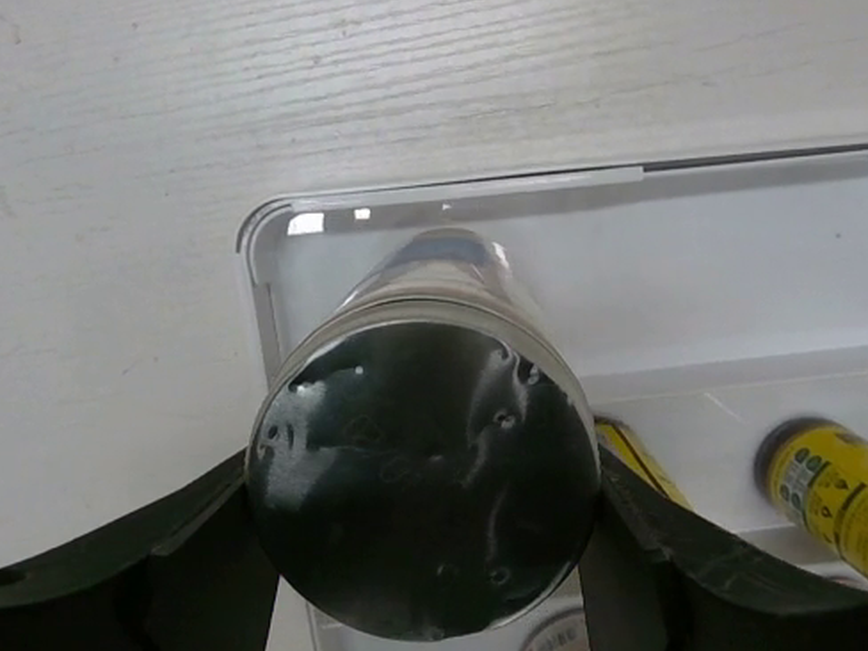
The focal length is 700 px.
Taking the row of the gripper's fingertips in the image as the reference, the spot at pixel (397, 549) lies below it.
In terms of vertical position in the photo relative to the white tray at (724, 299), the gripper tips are further down.
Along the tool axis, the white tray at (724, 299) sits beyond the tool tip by 12.1 centimetres.
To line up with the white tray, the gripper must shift right.
